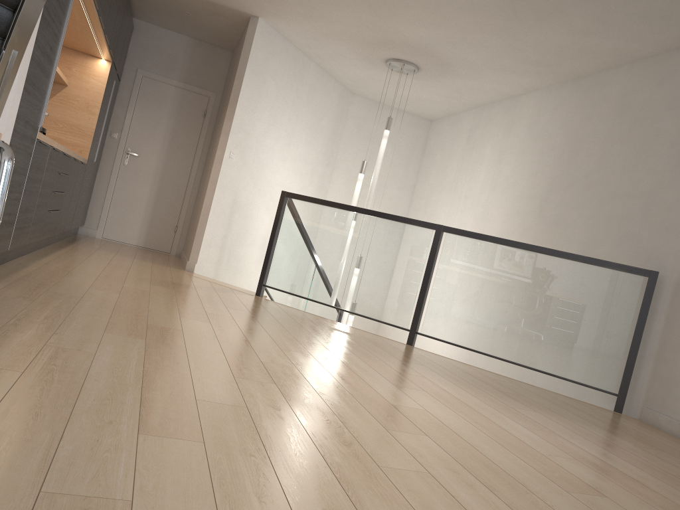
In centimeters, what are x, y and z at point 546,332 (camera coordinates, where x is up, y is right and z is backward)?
(-57, 151, -431)

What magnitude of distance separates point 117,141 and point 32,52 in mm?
4436

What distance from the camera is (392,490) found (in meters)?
1.65

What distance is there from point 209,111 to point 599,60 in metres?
4.59

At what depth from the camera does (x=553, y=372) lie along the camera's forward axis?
14.0 feet

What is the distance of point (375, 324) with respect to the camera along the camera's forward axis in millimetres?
8419

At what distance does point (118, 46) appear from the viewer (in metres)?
6.17

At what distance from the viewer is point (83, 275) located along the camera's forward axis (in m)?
4.06

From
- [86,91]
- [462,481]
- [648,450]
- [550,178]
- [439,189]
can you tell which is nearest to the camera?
[462,481]

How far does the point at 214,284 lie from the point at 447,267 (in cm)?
218

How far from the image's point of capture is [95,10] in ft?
14.3

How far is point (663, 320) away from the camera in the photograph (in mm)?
3979

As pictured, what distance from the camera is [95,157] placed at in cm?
658

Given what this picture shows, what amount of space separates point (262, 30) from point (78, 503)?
18.7 feet

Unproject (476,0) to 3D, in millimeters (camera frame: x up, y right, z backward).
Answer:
(1933, 1036, -4471)

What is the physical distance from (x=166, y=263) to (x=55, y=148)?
7.52 feet

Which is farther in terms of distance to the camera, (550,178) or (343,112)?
(343,112)

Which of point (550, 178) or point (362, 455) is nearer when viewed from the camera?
point (362, 455)

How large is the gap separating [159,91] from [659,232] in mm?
5778

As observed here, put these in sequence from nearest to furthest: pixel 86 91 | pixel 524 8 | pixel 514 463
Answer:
1. pixel 514 463
2. pixel 524 8
3. pixel 86 91

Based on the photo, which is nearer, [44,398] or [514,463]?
[44,398]

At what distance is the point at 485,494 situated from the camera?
1806 mm

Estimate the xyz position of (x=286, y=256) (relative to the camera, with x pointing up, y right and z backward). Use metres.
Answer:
(-0.02, -0.49, -5.37)
